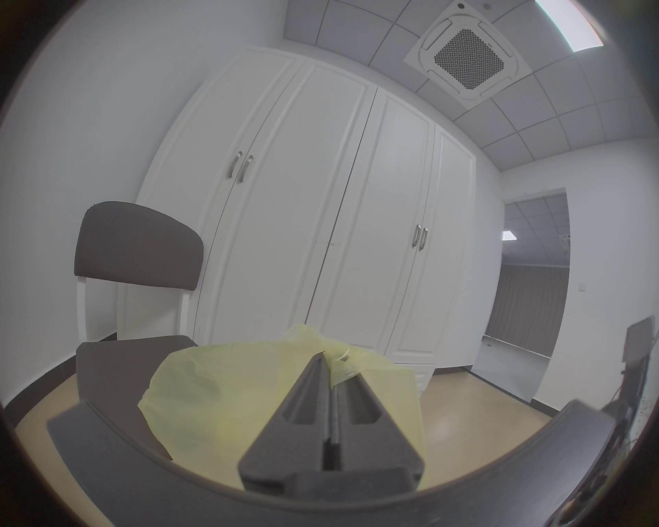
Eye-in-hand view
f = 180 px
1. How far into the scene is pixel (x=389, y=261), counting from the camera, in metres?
0.724 m, roughly.
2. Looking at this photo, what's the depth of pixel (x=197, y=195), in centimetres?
Depth: 52.3 cm.
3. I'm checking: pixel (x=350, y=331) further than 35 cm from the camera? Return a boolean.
true
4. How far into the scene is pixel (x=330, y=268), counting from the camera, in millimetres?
The camera is 659 mm from pixel (x=330, y=268).
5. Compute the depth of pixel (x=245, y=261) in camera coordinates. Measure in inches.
22.9 in from the camera.
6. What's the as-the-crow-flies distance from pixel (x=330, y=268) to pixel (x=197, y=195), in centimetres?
Close to 55.7 cm.
